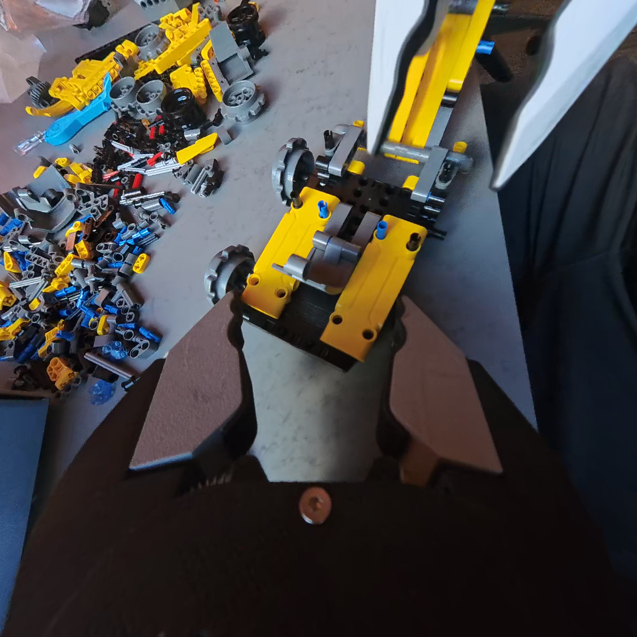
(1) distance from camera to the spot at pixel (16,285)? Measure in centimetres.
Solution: About 21.8 centimetres from the camera.
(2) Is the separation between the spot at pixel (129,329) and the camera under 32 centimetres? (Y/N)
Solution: Y.
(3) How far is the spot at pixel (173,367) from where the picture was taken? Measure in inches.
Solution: It's roughly 3.4 inches from the lens.
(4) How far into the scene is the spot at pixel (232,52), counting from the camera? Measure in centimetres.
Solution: It's roughly 25.3 centimetres from the lens.
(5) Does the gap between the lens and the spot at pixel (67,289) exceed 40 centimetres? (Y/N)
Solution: N.
